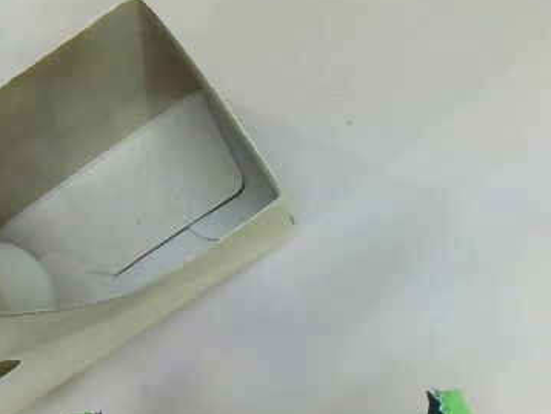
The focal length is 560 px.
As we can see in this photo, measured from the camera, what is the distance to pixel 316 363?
0.765 feet

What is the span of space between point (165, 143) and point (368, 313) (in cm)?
12.1

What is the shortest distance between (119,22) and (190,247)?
0.107 metres

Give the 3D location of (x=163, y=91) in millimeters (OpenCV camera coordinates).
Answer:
(-49, -52, 241)

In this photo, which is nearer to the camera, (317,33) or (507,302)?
(507,302)

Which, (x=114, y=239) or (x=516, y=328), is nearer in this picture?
(x=516, y=328)

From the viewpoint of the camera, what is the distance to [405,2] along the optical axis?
0.864 ft

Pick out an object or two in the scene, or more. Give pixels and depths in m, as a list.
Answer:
- carrier [96,222]: 0.254 m

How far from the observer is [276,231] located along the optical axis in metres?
0.220

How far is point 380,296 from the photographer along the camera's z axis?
237 mm

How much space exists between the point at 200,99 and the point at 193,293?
92mm

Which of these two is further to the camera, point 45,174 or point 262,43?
point 262,43

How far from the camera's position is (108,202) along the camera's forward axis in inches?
10.06

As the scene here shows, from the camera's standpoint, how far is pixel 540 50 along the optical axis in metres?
0.253

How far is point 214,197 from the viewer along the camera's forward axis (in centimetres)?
25.1

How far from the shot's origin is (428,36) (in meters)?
0.259

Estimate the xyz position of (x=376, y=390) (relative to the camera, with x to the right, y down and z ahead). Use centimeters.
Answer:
(4.4, 7.8, 22.9)

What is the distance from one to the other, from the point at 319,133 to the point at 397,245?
2.43 inches
